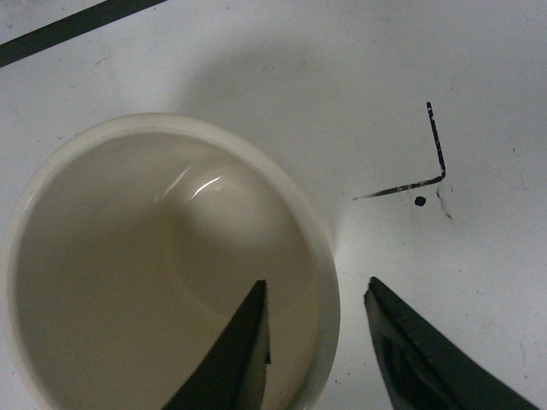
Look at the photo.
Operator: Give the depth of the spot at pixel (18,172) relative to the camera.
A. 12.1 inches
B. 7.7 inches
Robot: B
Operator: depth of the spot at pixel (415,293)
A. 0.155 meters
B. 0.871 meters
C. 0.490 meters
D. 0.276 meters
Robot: A
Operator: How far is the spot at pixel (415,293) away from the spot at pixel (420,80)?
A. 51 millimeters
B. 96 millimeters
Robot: B
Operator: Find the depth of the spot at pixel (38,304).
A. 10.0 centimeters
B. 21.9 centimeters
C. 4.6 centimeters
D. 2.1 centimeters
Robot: A
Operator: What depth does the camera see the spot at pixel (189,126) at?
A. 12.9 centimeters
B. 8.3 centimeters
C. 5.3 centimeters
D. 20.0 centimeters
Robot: B
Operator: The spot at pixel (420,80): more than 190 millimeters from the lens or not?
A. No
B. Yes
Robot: A
